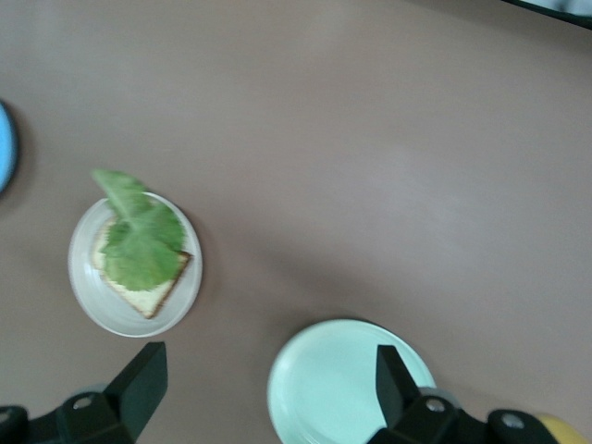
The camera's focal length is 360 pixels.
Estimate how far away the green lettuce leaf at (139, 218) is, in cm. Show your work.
True span ≈ 15.8 cm
Edge pixels: (135, 178), (147, 289)
Span in the image = √((147 − 135)² + (289 − 178)²) = 112 px
Distance = focal length × true span ÷ span in the image = 360 × 15.8 ÷ 112 = 50.8 cm
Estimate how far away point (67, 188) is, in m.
0.534
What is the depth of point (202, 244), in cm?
49.0
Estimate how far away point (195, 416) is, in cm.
48.9
